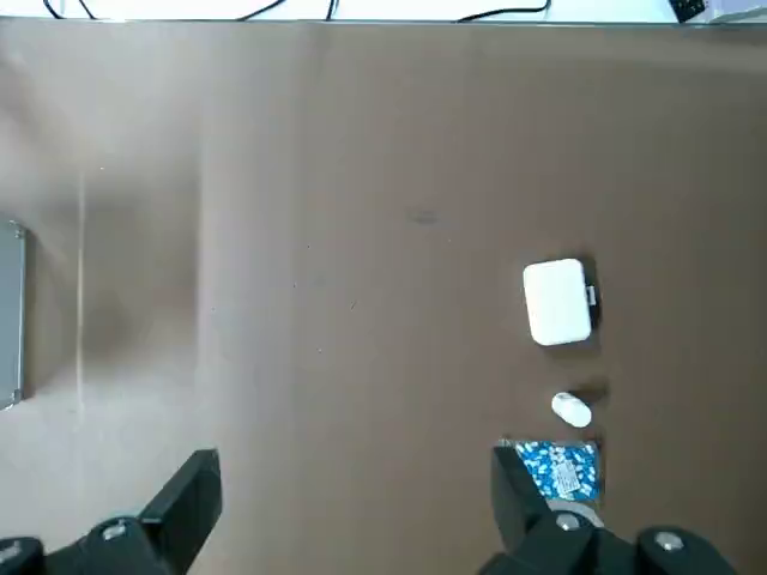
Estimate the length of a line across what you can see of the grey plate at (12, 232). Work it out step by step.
Physical span ~ 24.3 cm
Edges: (13, 222), (13, 404)
Span in the image = 404 - 222 = 182 px
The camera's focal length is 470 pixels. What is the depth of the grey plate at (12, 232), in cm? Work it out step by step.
Distance from the camera = focal length * physical span / span in the image = 470 * 24.3 / 182 = 62.8 cm
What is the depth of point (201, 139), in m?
0.62
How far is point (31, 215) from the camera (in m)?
0.63
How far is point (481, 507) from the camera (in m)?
0.64
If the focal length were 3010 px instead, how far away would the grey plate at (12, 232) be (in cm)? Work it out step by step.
Distance from the camera = focal length * physical span / span in the image = 3010 * 24.3 / 182 = 401.9 cm
